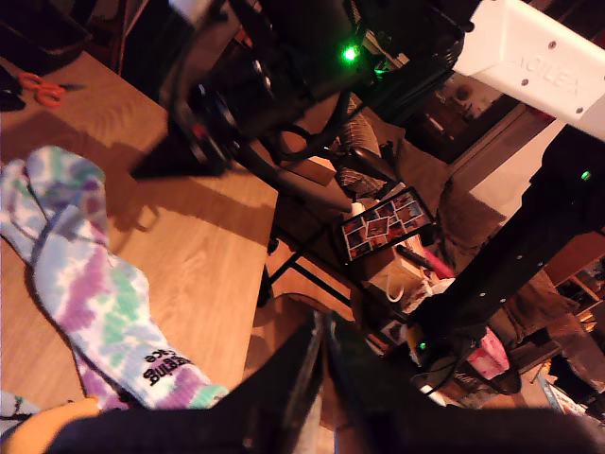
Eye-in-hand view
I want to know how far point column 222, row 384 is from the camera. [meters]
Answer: 0.424 m.
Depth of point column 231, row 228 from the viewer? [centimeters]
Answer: 60.7 cm.
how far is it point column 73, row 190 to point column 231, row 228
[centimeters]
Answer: 22.4 cm.
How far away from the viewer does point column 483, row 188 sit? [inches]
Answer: 123.3 in.
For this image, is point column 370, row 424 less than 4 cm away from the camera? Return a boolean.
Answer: False
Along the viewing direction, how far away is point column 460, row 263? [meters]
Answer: 2.767 m.
